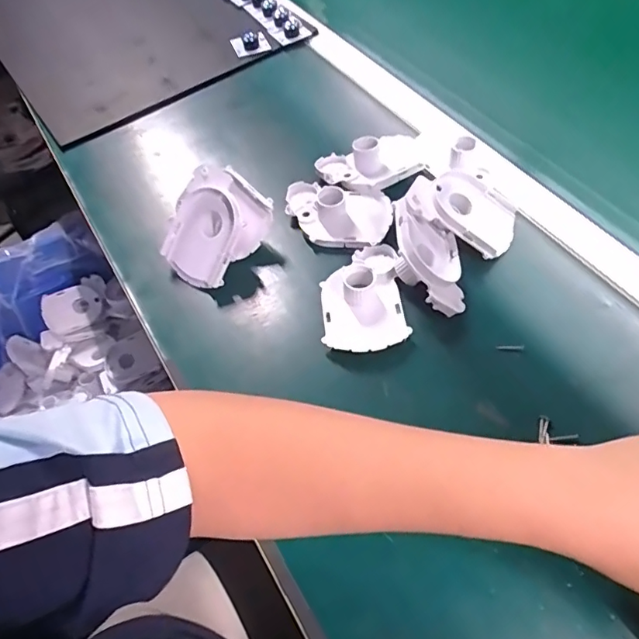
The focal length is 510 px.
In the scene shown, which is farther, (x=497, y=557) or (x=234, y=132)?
(x=234, y=132)

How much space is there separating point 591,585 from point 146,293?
1.321 feet

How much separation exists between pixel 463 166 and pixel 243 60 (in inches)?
12.61

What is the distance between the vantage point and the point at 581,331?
1.328 feet

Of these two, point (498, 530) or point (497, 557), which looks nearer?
point (498, 530)

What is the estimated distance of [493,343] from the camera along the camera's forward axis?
1.325 feet

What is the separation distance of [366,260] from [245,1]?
463 mm

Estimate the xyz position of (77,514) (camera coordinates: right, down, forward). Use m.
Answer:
(-0.103, 0.083, 0.216)

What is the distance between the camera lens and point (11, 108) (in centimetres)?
113.7

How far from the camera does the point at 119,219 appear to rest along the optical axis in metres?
0.532

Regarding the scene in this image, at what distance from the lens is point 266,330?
1.405 ft

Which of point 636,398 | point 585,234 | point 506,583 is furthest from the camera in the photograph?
point 585,234

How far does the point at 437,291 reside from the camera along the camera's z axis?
40.6cm

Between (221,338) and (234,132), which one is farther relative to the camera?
(234,132)

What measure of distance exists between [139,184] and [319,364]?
0.996 ft

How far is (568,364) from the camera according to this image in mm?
391

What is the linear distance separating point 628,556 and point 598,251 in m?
0.391

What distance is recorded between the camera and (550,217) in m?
0.521

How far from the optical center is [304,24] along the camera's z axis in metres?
0.648

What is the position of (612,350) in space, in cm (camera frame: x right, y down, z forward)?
(22.6, 2.4, 39.5)

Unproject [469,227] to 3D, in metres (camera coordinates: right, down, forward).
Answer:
(0.131, -0.080, 0.447)

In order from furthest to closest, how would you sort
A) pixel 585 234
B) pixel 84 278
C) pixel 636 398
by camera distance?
pixel 84 278 > pixel 585 234 > pixel 636 398

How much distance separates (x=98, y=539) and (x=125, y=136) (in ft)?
1.640
